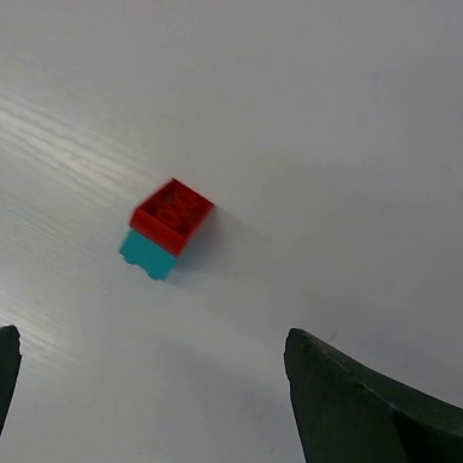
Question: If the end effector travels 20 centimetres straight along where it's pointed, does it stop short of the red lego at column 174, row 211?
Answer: No.

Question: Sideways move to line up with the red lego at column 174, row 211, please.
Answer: Right 0.9 centimetres.

